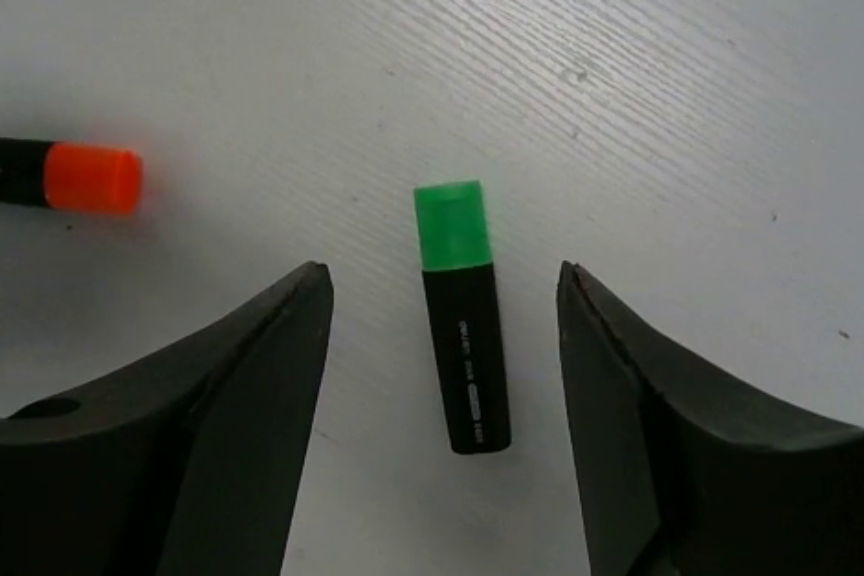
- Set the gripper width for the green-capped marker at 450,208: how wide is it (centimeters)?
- 2.6 centimeters.
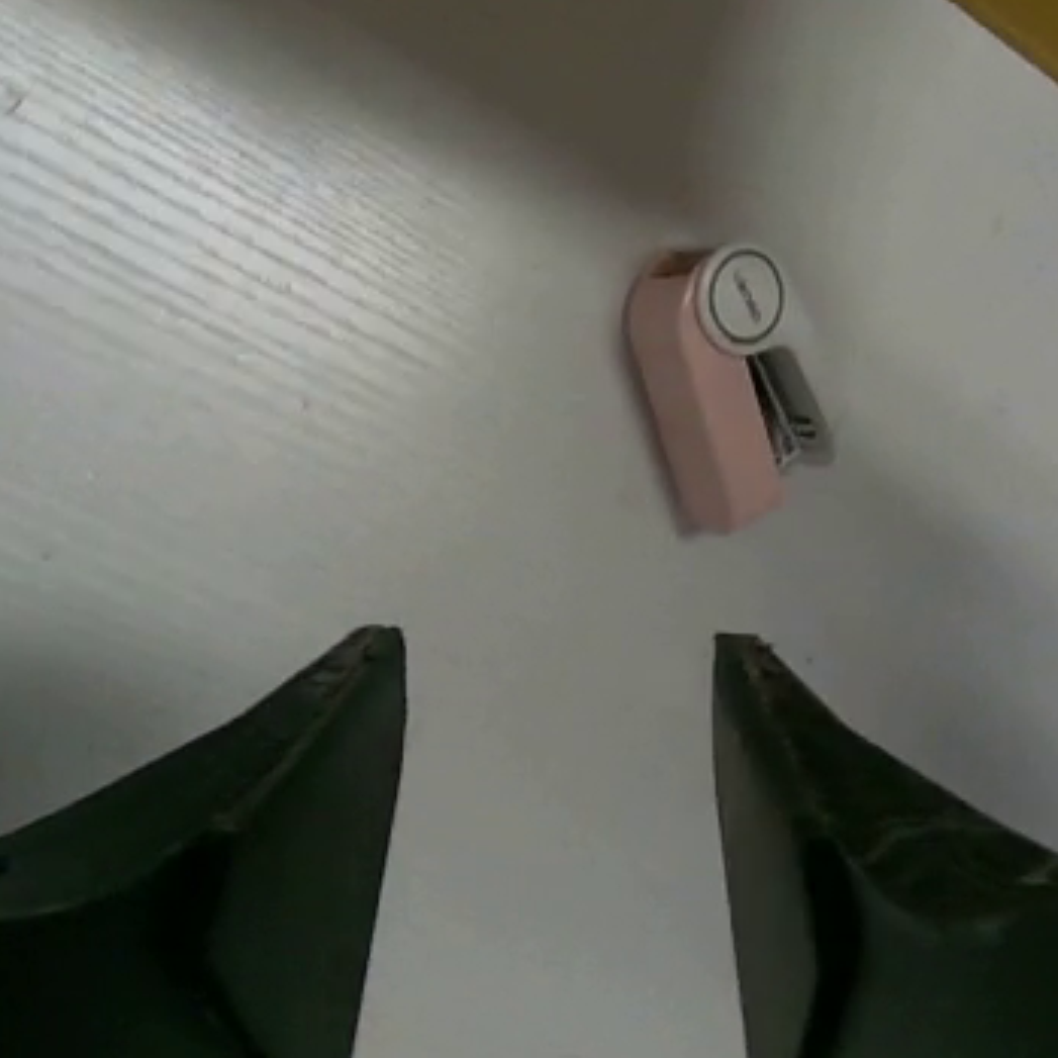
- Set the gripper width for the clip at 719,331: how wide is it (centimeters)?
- 3.9 centimeters.
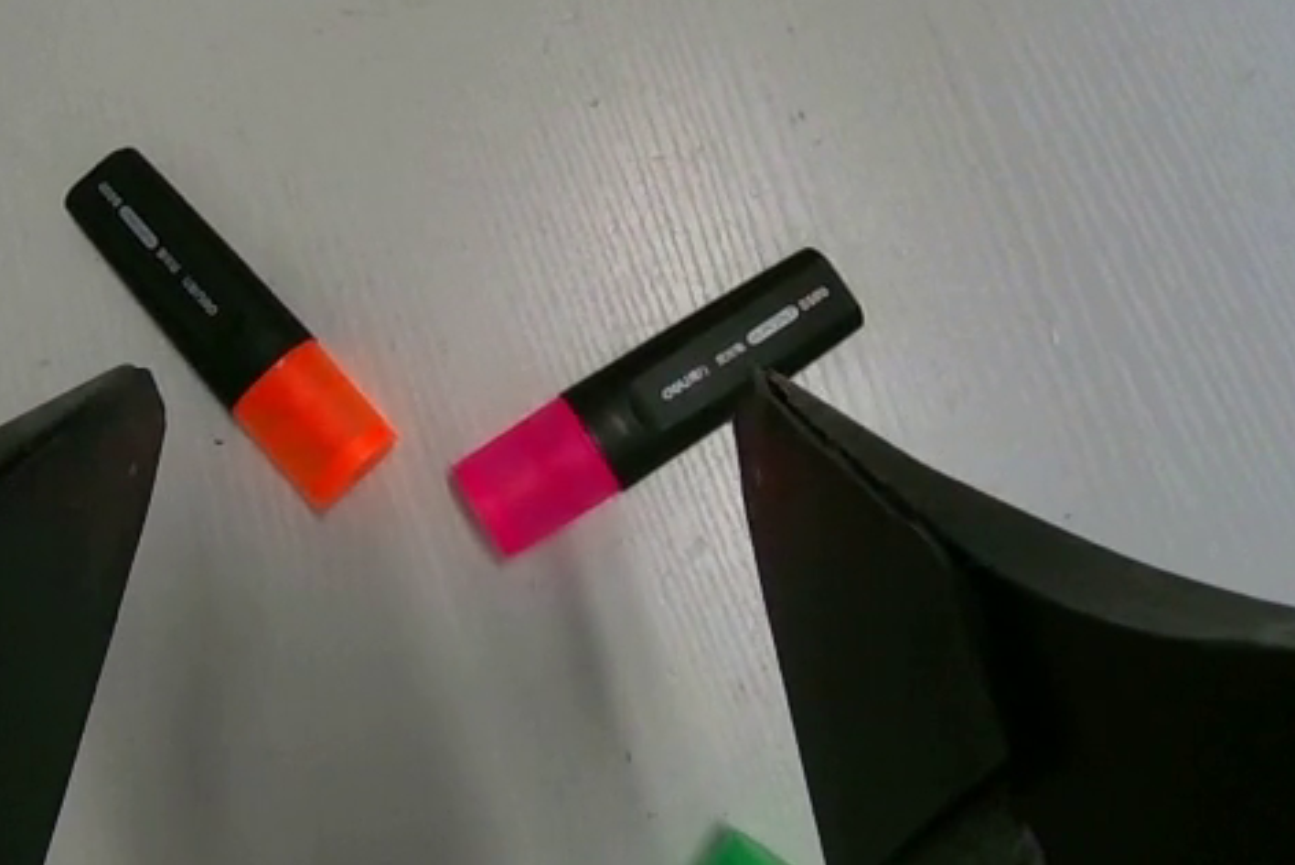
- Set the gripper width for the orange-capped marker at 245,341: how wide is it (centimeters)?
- 2.6 centimeters.
